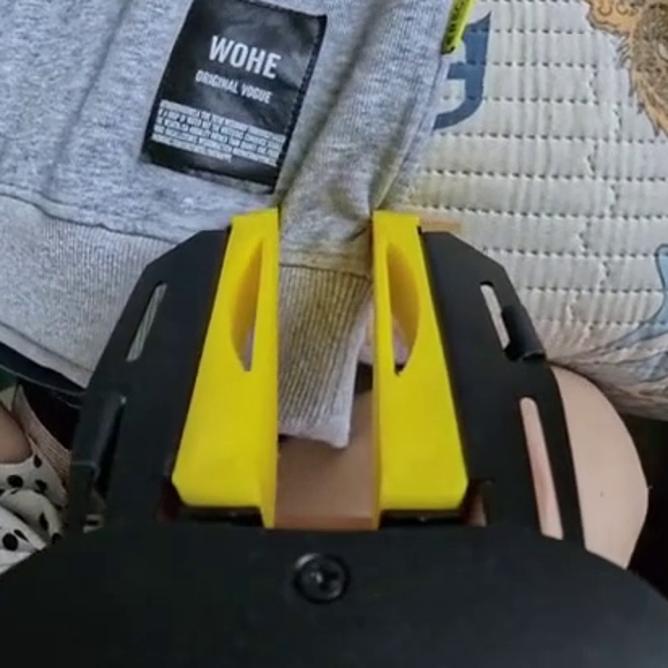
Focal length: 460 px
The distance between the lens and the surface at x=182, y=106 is 18cm.
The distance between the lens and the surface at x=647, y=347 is 19cm.
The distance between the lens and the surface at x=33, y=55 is 19cm.
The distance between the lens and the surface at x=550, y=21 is 15cm.
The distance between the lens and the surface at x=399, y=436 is 7cm.
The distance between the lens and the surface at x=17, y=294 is 21cm.
